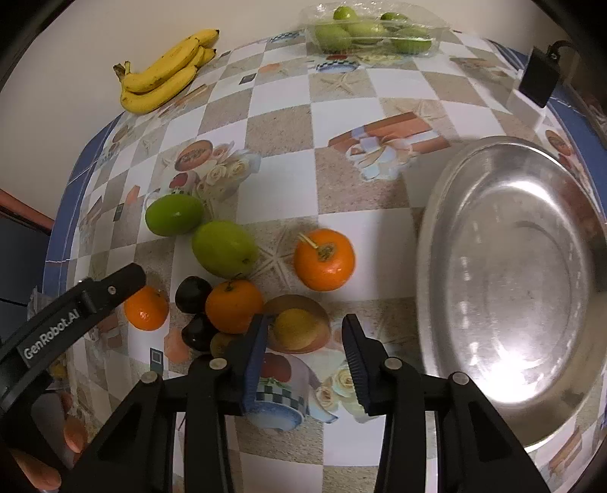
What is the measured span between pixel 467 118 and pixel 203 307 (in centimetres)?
29.0

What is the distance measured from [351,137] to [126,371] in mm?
323

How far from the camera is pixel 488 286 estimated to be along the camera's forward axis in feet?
0.402

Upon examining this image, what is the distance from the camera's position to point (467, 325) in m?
0.120

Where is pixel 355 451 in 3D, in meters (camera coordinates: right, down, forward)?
(0.037, 0.132, 0.118)

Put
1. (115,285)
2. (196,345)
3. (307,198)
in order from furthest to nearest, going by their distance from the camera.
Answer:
(307,198)
(196,345)
(115,285)

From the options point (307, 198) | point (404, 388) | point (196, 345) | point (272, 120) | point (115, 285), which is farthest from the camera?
point (272, 120)

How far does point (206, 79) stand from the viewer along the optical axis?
266 mm

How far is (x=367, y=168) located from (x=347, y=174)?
0.053 feet

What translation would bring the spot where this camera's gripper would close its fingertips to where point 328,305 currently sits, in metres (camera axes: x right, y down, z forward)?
(0.016, -0.007, 0.020)

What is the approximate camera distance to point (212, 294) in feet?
0.453

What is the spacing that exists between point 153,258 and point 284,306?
0.479ft

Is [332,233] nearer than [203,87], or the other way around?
[332,233]

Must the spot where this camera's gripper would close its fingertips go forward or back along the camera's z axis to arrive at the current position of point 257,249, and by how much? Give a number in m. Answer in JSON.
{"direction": "forward", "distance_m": 0.024}

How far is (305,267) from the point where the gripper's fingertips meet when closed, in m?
0.033

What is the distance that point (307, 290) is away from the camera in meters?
0.155

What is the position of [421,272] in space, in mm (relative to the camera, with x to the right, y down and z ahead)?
(62, 6, 109)

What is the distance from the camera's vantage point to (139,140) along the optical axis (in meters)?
0.267

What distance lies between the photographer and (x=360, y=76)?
189 mm

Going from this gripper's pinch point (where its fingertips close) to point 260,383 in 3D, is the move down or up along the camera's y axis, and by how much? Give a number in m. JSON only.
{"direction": "down", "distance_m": 0.049}

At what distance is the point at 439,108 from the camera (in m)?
0.161

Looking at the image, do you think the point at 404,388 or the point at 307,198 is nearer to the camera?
the point at 404,388

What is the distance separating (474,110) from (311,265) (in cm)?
23.5

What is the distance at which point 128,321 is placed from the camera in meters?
0.190

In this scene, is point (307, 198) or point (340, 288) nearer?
point (340, 288)

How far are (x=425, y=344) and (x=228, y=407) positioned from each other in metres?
0.094

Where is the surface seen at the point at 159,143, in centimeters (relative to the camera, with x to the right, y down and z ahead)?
(-19.5, -16.0, 24.3)
